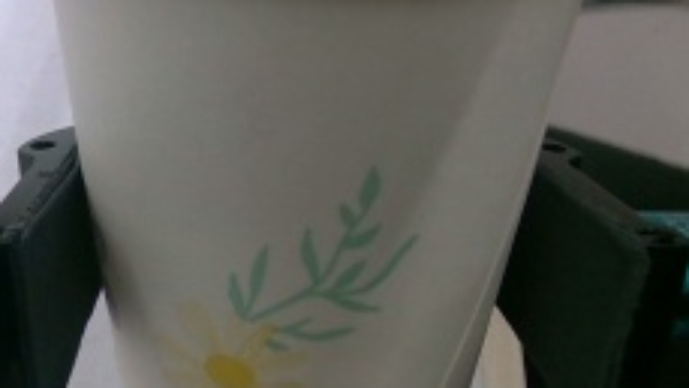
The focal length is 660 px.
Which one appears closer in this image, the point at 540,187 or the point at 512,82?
the point at 512,82

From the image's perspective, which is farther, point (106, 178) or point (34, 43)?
point (34, 43)

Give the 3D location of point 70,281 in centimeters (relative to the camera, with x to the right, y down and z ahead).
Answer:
(-3.7, 1.2, 8.3)

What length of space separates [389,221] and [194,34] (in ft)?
0.09

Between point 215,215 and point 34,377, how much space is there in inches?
1.24

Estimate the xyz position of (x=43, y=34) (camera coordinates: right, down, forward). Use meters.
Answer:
(-0.102, -0.054, 0.207)

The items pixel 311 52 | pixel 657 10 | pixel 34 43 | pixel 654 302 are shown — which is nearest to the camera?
pixel 311 52

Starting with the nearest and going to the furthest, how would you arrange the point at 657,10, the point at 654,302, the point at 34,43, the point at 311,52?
the point at 311,52 → the point at 654,302 → the point at 34,43 → the point at 657,10

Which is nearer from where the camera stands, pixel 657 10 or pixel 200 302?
pixel 200 302

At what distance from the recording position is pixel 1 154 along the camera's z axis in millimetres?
183

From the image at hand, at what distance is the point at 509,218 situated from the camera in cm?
8.5

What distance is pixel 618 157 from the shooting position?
37.1 centimetres

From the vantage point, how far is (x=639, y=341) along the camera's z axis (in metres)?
0.08

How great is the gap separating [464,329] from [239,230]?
35mm

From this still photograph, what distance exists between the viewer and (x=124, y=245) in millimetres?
79

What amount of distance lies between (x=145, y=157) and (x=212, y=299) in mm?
19

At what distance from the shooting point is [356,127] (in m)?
0.06

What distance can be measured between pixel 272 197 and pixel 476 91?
0.02 m

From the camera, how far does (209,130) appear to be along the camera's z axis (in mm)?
64

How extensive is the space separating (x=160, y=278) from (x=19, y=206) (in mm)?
20

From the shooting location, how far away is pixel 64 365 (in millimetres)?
83

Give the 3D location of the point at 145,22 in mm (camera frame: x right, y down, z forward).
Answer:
(-19, -16, 60)

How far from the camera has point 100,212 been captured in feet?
0.27
